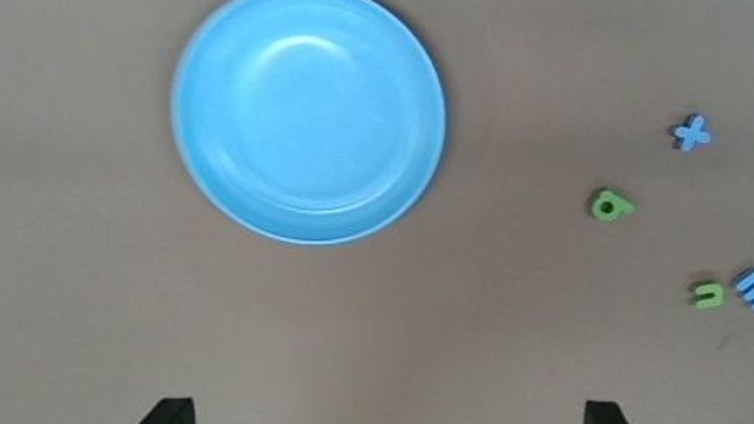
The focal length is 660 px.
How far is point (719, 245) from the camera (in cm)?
57.0
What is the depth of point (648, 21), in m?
0.50
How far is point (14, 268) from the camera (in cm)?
54.8
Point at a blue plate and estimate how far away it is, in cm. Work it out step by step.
Position in the image: (309, 109)
Edge pixels: (171, 112), (446, 112)
Span in the image = 446 - 171 = 275 px
Real span ≈ 20.1 cm
Distance from the camera = focal length · real span / span in the image = 660 · 20.1 / 275 = 48.2 cm
